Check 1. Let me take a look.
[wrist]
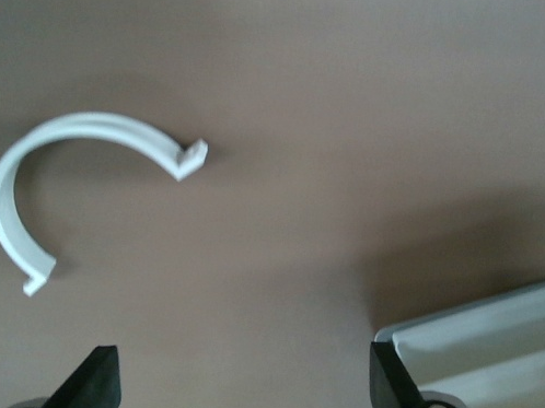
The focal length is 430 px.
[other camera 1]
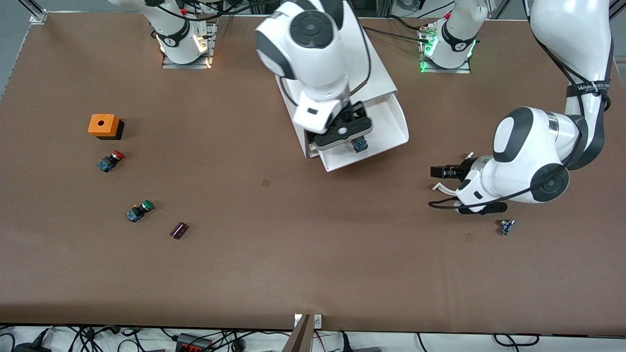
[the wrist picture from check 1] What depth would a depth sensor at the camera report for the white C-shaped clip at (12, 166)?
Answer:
0.304 meters
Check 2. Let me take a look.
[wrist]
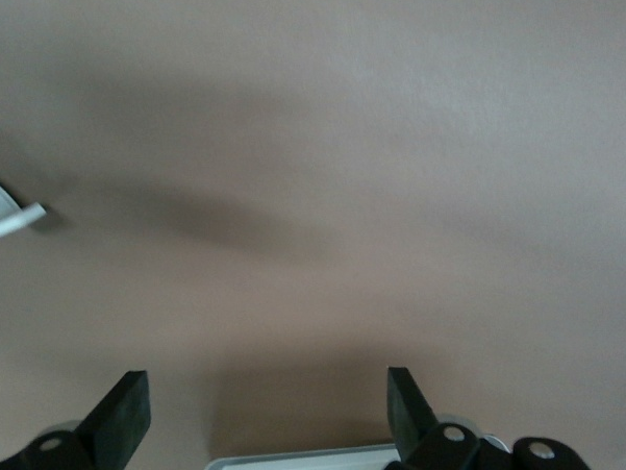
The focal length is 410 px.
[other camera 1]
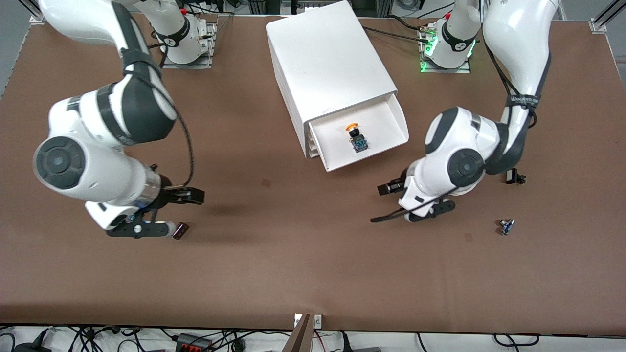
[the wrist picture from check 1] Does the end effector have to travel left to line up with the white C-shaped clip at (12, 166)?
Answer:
yep
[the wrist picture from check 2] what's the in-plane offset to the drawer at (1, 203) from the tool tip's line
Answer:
left 0.199 meters / up 0.066 meters
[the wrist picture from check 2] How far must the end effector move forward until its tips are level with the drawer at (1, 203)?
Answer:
0.125 meters
